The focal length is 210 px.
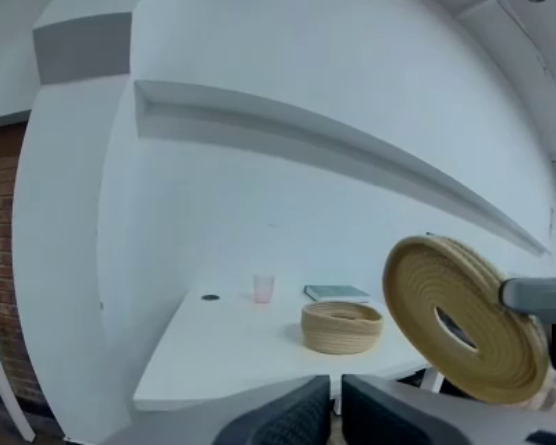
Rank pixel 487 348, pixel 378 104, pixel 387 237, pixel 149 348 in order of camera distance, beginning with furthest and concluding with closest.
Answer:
pixel 387 237
pixel 378 104
pixel 149 348
pixel 487 348

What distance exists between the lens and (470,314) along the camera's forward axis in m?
0.129

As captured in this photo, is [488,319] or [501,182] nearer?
[488,319]

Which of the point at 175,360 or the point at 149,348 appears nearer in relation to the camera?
the point at 175,360

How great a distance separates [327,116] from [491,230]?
5.937 feet

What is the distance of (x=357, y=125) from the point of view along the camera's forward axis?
814 mm

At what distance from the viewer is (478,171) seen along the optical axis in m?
1.027

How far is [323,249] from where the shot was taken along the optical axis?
0.938 metres

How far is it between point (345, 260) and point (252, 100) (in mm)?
784

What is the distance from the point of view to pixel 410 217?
3.453ft

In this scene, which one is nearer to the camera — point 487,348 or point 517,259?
point 487,348

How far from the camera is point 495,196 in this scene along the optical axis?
108.4 cm

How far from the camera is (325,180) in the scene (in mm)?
948

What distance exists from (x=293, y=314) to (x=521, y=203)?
2472 mm

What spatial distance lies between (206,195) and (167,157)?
213 millimetres

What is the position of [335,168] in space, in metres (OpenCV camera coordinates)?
(0.258, -0.256, 0.959)

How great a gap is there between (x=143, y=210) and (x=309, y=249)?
68.9 centimetres

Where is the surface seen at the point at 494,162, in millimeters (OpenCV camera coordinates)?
(1587, -578, 1093)

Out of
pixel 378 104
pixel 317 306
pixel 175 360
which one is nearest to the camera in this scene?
pixel 175 360

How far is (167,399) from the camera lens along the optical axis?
24.6 centimetres

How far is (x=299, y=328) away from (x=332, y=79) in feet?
3.076

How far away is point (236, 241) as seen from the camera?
2.832 ft

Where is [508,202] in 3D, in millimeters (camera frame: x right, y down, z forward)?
(1899, -297, 1145)
